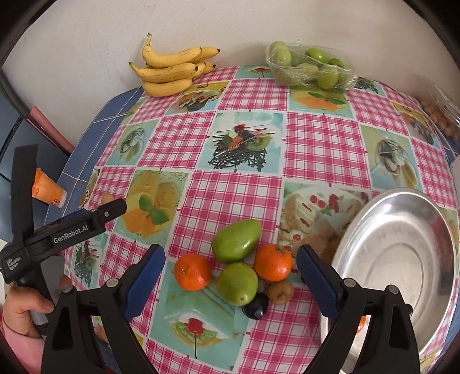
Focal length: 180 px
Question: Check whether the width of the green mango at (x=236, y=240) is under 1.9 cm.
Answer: no

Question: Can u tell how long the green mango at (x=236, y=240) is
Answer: 5.3 cm

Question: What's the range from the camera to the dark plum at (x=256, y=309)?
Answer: 14.0 cm

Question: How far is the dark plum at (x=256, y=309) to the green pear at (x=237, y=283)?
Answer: 3.8 cm

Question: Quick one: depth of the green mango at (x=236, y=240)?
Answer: 16.4 cm

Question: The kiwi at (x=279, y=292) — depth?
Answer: 14.3 cm

